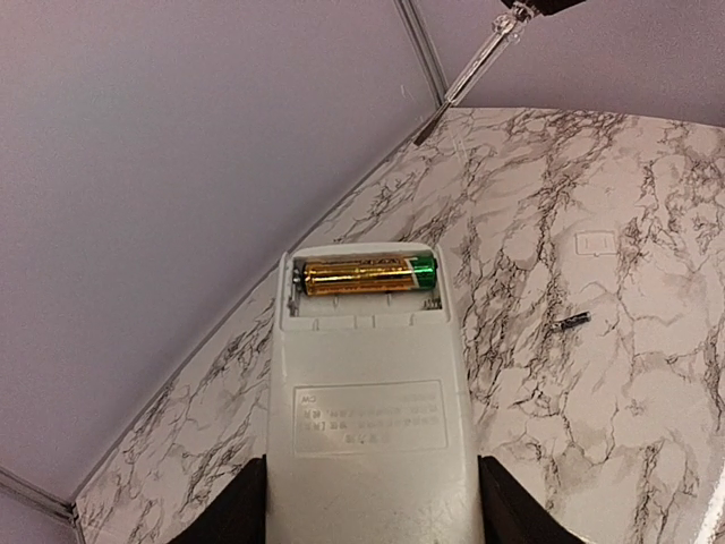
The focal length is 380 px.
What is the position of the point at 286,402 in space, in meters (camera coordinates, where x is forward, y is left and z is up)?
(0.092, 0.021, -0.031)

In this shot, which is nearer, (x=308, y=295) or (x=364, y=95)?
(x=308, y=295)

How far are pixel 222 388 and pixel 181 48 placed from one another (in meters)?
0.514

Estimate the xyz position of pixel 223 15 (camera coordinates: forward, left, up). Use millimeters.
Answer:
(492, 238, 433)

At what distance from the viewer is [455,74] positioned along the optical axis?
2.648 feet

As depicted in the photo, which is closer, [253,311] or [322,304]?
[322,304]

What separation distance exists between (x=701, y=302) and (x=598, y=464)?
20.0 cm

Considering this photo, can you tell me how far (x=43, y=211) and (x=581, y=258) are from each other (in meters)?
0.702

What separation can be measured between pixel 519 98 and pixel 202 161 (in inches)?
25.69

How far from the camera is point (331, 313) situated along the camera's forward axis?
0.115m

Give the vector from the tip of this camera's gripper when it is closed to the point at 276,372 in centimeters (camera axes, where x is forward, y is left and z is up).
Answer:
(0.4, 2.5, 2.9)

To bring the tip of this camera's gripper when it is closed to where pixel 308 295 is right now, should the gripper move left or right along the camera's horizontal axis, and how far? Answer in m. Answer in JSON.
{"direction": "left", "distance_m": 0.020}

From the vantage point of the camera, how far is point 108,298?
1.606 feet

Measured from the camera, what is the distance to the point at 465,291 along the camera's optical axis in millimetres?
434

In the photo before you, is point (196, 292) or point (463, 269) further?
point (196, 292)

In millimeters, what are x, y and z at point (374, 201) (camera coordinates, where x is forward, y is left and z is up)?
(658, -9, 138)

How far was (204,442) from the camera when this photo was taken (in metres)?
0.430

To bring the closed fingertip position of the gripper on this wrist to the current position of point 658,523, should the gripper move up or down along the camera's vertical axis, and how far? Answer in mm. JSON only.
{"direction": "down", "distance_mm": 129}

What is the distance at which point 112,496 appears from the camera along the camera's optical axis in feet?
1.365

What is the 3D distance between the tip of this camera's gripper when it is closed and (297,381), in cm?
3.3

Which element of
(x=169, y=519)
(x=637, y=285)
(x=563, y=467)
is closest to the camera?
(x=563, y=467)

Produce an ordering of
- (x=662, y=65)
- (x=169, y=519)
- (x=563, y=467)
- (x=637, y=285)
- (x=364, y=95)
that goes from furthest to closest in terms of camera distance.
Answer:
1. (x=364, y=95)
2. (x=662, y=65)
3. (x=169, y=519)
4. (x=637, y=285)
5. (x=563, y=467)

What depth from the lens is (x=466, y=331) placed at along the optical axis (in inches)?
15.57

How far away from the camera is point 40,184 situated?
15.09 inches

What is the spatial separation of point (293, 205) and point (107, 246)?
1.099 feet

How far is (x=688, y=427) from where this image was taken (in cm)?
22.4

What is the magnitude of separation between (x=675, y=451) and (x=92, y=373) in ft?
2.416
